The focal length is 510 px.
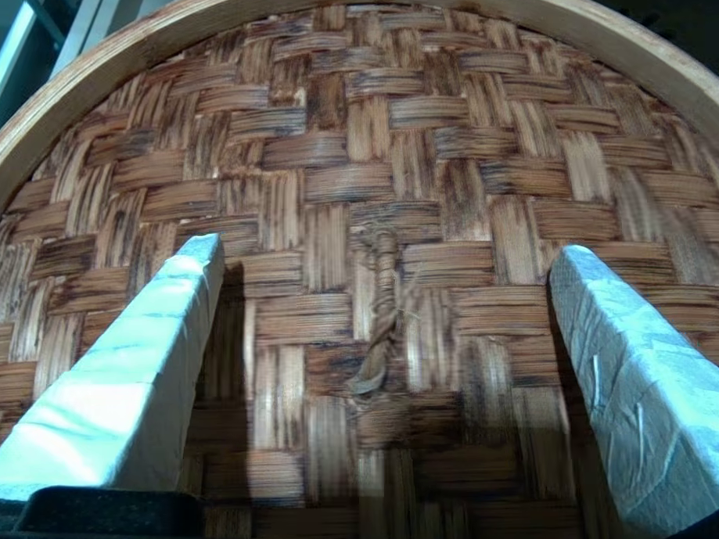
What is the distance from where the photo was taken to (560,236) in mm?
148

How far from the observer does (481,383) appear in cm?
13.2

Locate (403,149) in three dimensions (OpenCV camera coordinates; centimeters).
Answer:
(1.4, -3.7, 16.1)

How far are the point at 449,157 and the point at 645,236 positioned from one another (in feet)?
0.200

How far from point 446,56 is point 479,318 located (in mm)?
95

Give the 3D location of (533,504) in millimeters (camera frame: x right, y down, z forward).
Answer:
(42, 56, 122)

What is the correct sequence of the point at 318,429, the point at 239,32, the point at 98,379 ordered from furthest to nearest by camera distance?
the point at 239,32 → the point at 318,429 → the point at 98,379

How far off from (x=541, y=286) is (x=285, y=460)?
8.3 cm

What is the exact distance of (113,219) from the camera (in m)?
0.159

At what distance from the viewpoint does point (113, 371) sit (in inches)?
3.63

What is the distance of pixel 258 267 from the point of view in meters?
0.148

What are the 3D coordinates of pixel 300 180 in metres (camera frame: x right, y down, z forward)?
(-0.018, -0.027, 0.159)

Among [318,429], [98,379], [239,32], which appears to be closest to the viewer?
[98,379]

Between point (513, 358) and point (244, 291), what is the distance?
0.249ft

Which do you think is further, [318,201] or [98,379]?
[318,201]

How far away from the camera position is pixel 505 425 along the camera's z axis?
12.8 centimetres

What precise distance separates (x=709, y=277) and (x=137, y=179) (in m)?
0.174

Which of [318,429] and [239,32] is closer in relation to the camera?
[318,429]

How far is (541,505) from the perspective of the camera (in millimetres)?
121

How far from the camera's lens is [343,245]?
14.9 cm

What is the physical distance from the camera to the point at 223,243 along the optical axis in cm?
15.2

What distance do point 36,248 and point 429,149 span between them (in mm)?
128
